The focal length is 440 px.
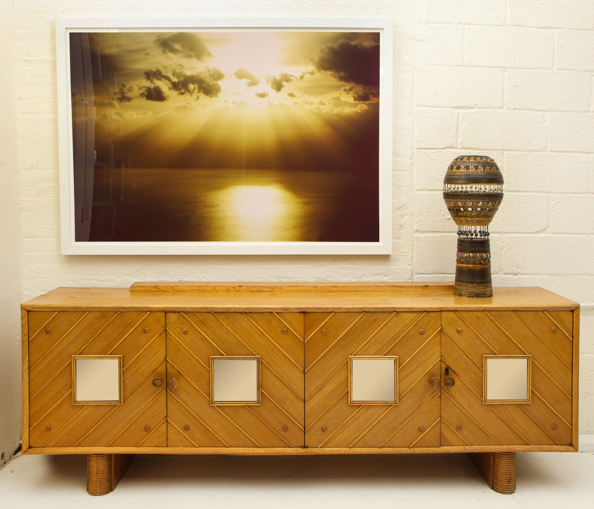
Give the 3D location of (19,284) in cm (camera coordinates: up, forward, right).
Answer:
(-13, 197, -123)

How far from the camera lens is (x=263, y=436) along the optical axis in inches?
64.3

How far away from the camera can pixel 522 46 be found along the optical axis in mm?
1947

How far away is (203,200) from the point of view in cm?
196

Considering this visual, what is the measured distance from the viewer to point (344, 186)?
1963 mm

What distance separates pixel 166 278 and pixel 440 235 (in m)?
1.25

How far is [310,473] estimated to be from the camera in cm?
183

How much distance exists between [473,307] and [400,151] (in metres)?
0.77

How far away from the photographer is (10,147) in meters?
1.90

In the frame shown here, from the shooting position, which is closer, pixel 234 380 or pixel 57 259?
pixel 234 380

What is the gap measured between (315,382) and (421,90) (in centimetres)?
133

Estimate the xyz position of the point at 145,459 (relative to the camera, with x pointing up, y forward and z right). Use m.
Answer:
(-0.89, 1.94, -0.66)

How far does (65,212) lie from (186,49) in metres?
0.88

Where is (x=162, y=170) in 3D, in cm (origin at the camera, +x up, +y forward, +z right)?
(37, 195, -59)

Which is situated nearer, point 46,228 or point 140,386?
point 140,386

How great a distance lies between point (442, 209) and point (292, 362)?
0.97 m

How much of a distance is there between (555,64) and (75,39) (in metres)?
2.09

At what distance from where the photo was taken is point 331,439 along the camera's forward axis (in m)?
1.64

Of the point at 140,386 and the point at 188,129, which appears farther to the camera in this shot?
the point at 188,129

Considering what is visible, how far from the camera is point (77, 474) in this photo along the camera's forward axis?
1816 mm

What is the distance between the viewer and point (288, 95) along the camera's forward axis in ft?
6.35
